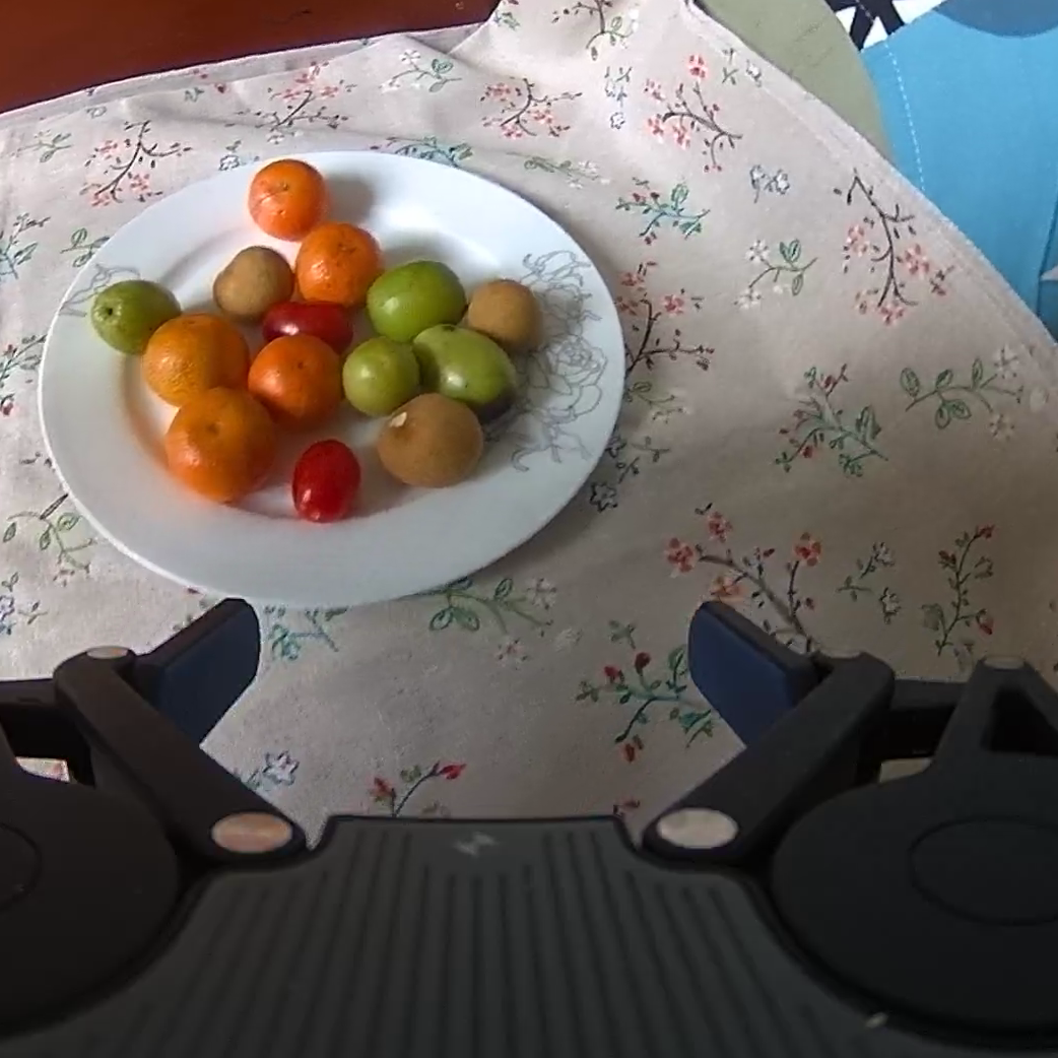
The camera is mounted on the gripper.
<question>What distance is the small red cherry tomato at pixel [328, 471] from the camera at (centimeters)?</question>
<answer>I'd estimate 21.4 cm.</answer>
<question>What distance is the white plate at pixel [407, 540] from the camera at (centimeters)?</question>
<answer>I'd estimate 21.4 cm.</answer>
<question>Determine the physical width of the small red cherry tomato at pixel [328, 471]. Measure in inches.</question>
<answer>About 0.8 in across.</answer>
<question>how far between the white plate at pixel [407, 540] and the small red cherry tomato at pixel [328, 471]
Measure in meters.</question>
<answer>They're about 0.030 m apart.</answer>
